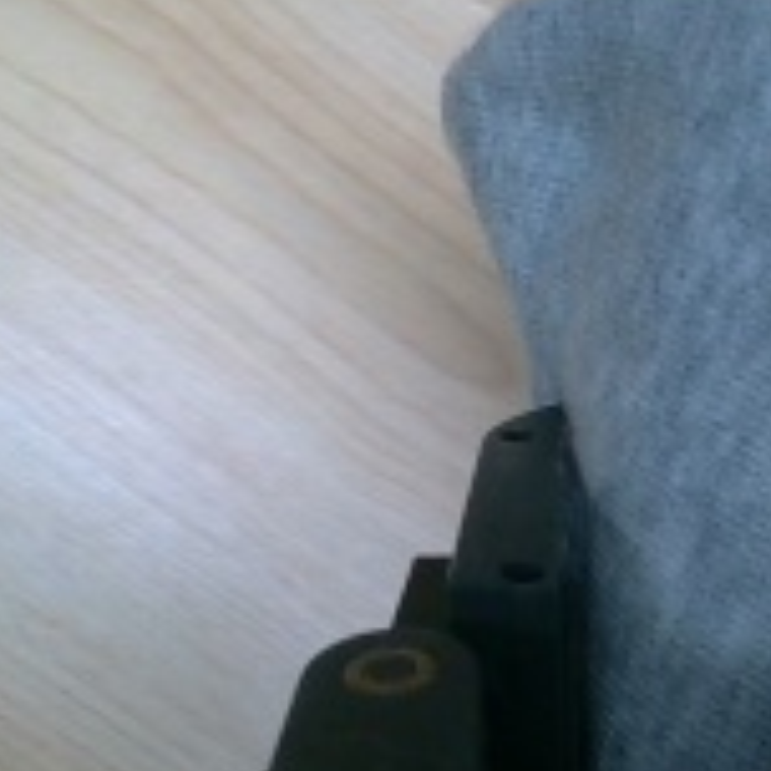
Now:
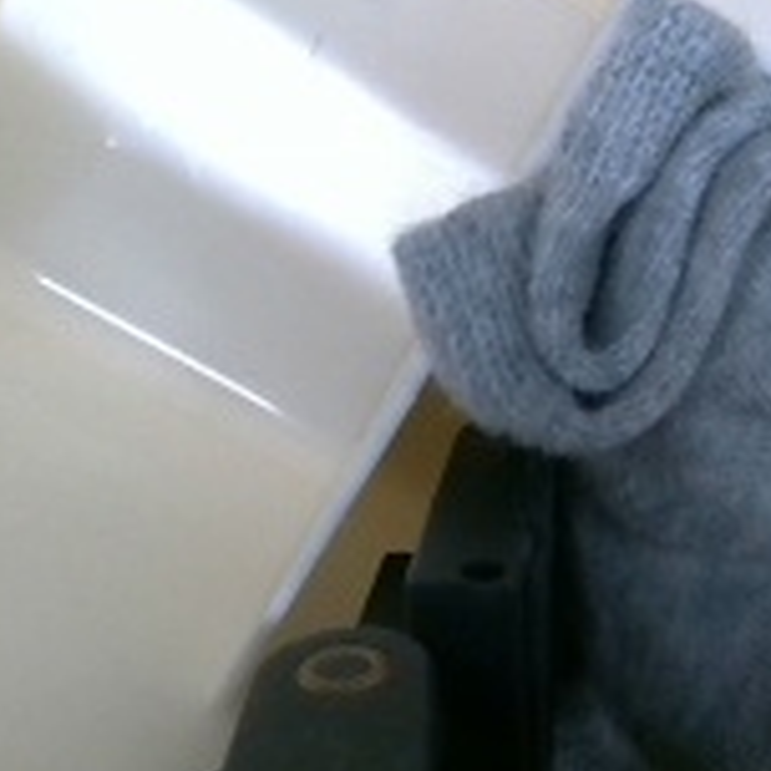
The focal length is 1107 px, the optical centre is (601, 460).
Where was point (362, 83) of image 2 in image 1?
out of view
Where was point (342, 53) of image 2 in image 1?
out of view
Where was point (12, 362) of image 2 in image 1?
out of view
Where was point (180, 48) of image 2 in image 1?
out of view
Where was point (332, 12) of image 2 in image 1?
out of view
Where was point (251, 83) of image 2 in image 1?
out of view
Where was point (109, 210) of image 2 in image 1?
out of view
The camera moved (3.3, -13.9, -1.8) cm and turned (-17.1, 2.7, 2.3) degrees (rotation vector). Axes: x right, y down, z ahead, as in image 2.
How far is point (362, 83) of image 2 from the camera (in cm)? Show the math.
In image 1: out of view, so can't triangulate
Depth by eye: about 11.9 cm
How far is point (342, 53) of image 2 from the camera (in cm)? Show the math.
In image 1: out of view, so can't triangulate
Depth by eye: about 11.8 cm
